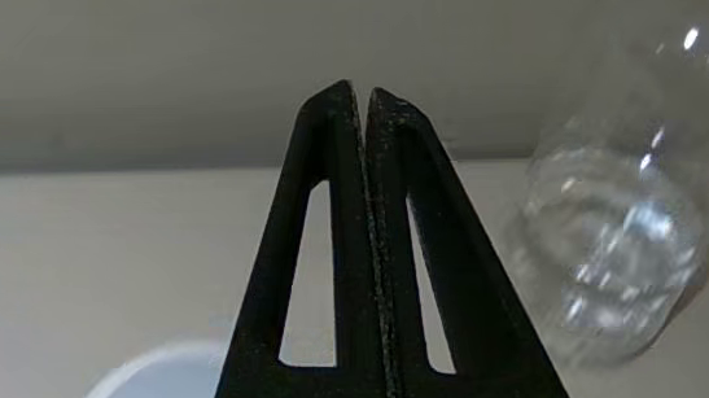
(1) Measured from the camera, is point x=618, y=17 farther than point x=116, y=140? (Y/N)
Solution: N
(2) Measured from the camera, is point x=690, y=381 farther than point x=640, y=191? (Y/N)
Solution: Y
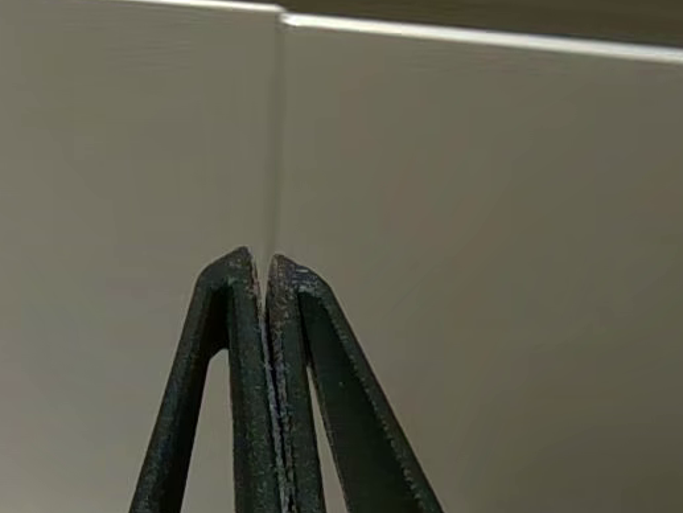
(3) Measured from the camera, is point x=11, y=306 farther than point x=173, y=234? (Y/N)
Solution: Y
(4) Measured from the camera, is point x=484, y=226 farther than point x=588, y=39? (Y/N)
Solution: Y
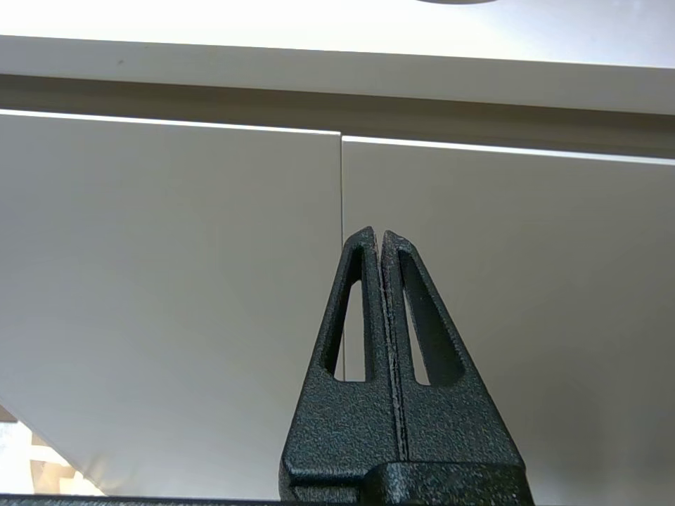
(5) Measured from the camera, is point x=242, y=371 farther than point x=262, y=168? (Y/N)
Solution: Y
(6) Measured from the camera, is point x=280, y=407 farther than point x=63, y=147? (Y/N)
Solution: Y
